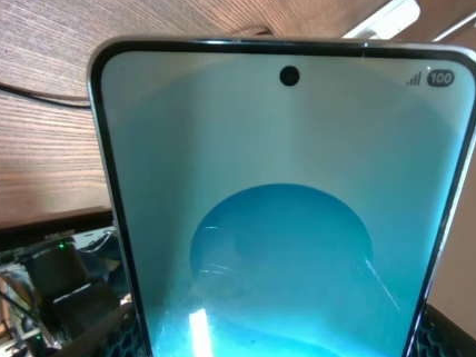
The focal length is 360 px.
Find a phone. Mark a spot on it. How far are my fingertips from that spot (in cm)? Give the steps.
Where the fingertips would meet: at (274, 322), depth ≈ 9.5 cm
Phone: at (288, 147), depth ≈ 7.2 cm
Ahead = object depth - fingertip depth = 7.2 - 9.5 = -2.3 cm
Right of the fingertips ≈ 0.3 cm
Down from the fingertips ≈ -4.3 cm
Straight-line distance = sqrt(ahead^2 + right^2 + down^2) = sqrt((-2.3)^2 + 0.3^2 + (-4.3)^2) = 4.9 cm
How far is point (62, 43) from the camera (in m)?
0.221
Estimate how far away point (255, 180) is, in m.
0.075
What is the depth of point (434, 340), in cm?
8.0
